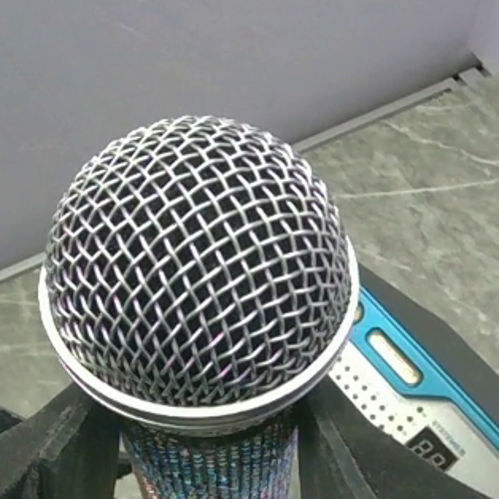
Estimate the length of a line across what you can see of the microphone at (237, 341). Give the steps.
True size ≈ 4.4 cm
Edge pixels: (110, 407), (356, 281)
Apparent size = sqrt((356 - 110)^2 + (407 - 281)^2) = 276 px
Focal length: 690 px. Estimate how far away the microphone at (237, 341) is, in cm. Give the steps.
Depth = focal length * true size / apparent size = 690 * 4.4 / 276 = 11.0 cm
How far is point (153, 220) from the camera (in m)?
0.103
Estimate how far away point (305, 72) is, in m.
0.650
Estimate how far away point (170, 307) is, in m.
0.101
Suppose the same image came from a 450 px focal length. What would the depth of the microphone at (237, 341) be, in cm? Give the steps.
Depth = focal length * true size / apparent size = 450 * 4.4 / 276 = 7.2 cm
